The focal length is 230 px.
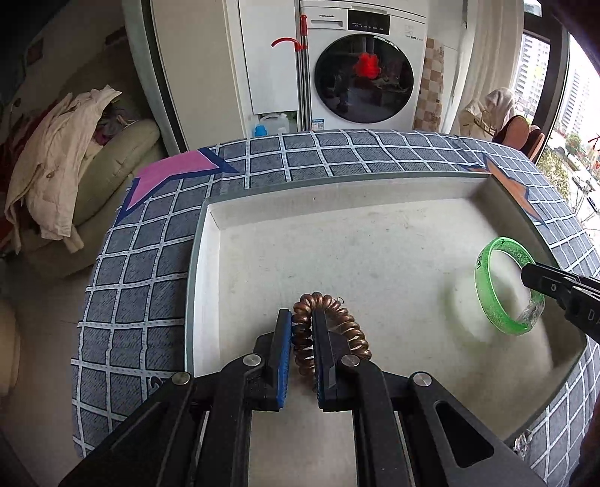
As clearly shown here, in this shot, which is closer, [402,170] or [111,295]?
[111,295]

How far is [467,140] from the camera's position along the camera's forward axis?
28.6cm

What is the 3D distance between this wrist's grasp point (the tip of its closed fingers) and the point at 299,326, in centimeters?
1.5

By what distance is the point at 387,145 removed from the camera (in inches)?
10.39

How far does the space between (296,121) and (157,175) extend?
3.297 ft

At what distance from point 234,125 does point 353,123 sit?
1.997ft

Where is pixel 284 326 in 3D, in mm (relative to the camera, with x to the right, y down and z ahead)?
(-8, 31, 99)

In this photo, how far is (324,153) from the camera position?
25.4 centimetres

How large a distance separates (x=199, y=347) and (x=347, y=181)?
0.154m

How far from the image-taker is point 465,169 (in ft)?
0.790

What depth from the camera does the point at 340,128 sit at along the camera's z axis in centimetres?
105.1

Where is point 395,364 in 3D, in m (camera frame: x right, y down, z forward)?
(0.054, 0.064, 0.118)

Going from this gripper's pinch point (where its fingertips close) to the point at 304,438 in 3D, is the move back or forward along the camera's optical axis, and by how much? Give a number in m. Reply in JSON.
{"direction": "back", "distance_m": 0.033}

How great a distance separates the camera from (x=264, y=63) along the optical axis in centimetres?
77.7

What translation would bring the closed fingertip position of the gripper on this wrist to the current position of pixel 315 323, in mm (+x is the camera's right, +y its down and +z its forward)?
(6, -4, -29)

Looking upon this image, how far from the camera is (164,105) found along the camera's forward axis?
62.9 cm

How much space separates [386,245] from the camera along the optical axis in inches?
6.63

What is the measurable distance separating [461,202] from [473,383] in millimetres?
176

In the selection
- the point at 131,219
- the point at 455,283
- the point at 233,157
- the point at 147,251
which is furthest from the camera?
the point at 233,157

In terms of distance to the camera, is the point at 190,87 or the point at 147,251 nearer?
the point at 147,251

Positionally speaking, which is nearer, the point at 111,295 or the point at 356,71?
the point at 111,295

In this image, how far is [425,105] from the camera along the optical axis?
3.095 feet

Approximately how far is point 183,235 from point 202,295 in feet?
0.291

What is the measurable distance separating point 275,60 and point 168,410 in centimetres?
118.4

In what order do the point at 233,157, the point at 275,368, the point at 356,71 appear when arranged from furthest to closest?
the point at 356,71 > the point at 233,157 > the point at 275,368

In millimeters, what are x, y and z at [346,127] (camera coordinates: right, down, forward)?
(224, -665, 1043)

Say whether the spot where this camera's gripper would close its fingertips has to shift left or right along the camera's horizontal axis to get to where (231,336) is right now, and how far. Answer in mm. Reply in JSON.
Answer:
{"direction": "left", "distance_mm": 44}
